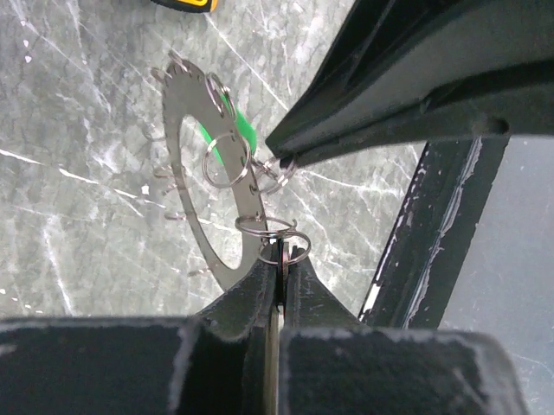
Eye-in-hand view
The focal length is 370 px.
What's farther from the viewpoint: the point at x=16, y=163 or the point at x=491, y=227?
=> the point at x=491, y=227
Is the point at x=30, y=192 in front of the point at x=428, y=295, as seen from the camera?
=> yes
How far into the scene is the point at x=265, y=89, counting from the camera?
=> 34.3 centimetres
